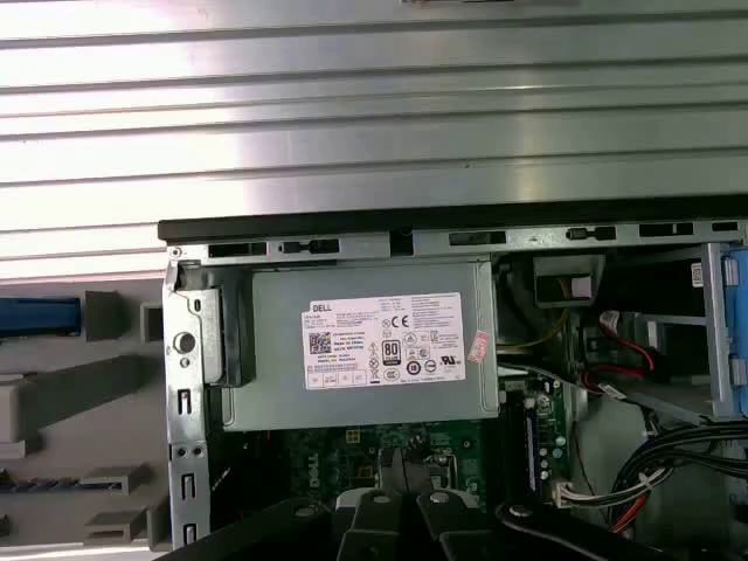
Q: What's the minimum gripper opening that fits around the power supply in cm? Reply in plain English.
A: The power supply has a width of 7.7 centimeters.
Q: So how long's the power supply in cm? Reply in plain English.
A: Based on the photo, the length of the power supply is estimated at 11.5 centimeters.
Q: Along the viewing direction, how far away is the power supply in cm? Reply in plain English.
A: The range from the camera to the power supply is 22.2 centimeters.
